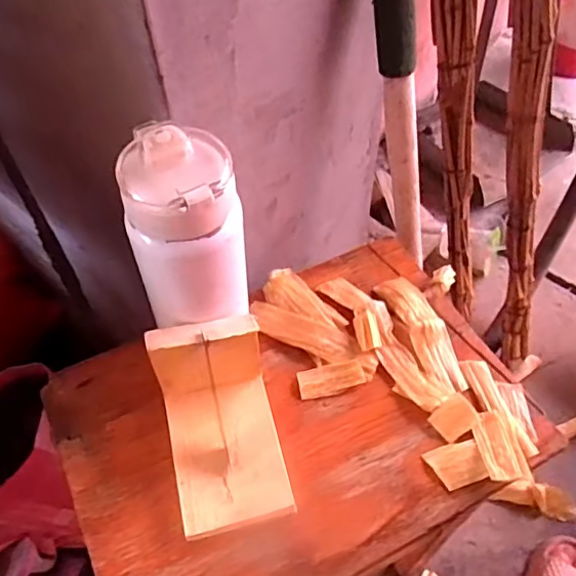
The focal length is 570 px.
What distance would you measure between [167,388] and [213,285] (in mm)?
99

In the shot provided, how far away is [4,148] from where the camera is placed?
1.829 ft

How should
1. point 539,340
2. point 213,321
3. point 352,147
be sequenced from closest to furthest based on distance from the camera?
point 213,321, point 352,147, point 539,340

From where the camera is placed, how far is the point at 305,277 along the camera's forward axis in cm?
51.7

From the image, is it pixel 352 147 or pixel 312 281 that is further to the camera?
pixel 352 147

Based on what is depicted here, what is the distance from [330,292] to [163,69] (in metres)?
0.240

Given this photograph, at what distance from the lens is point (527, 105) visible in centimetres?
68.1

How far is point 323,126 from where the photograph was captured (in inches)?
19.93

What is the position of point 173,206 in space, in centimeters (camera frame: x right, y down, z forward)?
(-6.3, -4.5, 31.4)

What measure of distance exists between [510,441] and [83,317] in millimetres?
597

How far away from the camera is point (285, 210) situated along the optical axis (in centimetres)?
52.3

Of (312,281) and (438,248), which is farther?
(438,248)

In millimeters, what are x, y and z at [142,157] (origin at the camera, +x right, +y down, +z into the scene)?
(-83, -75, 326)

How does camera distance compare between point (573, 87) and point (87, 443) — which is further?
point (573, 87)

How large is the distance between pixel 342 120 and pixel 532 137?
303mm

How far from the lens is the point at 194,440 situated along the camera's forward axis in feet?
1.352

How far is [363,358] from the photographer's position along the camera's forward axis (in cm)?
46.0

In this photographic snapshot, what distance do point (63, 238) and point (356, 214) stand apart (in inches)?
13.28

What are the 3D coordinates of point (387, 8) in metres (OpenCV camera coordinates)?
(0.074, -0.207, 0.425)

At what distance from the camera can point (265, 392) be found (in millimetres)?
444

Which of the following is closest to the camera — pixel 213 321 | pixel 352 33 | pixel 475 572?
pixel 213 321

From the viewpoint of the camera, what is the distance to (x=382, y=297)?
1.640ft

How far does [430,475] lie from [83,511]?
0.245 m
